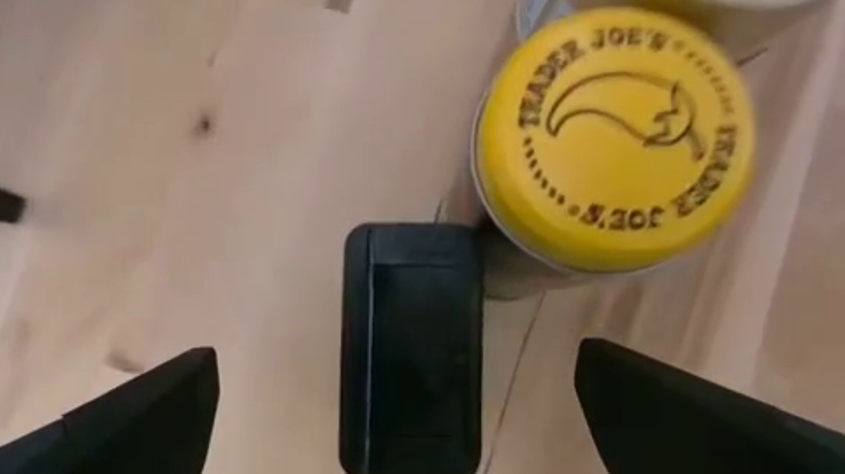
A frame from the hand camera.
the dark boxy tin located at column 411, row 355 left-right offset from the fingertips: right by 0.4 cm
the yellow-lidded jar offset left or right of the jaws: right by 3.7 cm
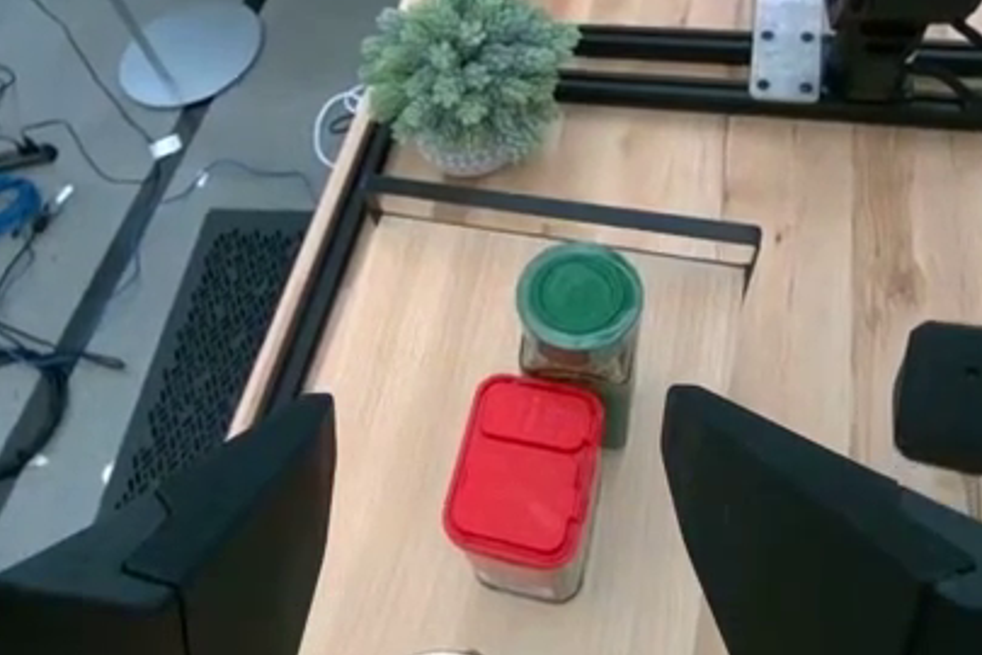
the red tin located at column 522, row 469 left-right offset from the fingertips: right by 1.9 cm
the green-lidded jar located at column 580, row 311 offset left or right of the jaws: right by 3.9 cm
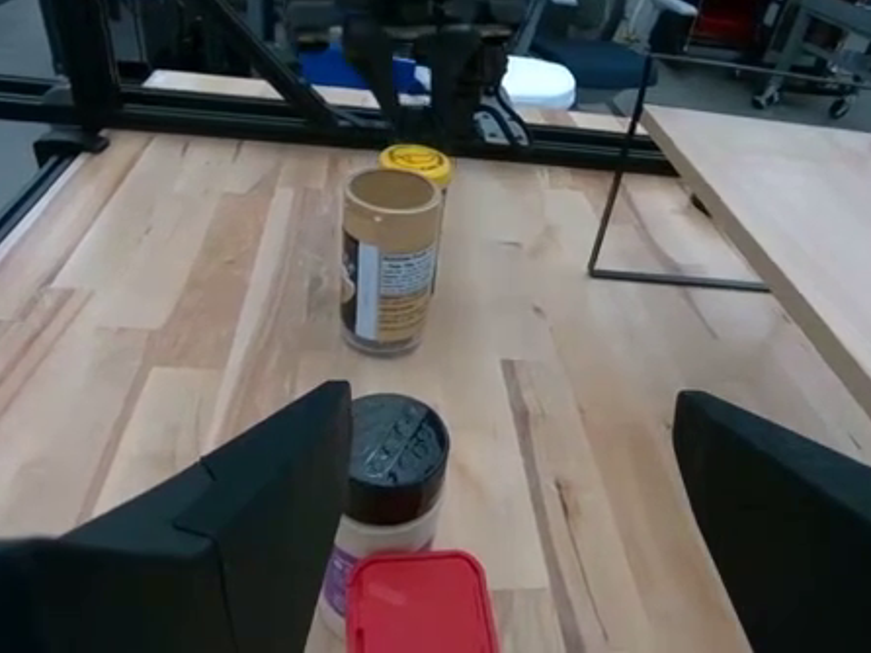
the red square tin located at column 411, row 605 left-right offset from the fingertips: left by 2.6 cm
the blue-lidded jar located at column 391, row 466 offset left or right of the jaws: left by 3.3 cm
